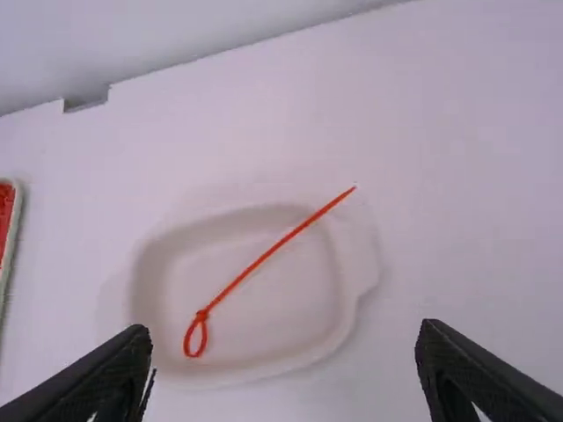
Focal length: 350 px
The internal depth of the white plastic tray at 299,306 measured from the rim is 3.9 centimetres.
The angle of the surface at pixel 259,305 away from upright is 89°.
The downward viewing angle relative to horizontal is 64°.
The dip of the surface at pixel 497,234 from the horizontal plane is 0°.
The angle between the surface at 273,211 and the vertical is 24°.
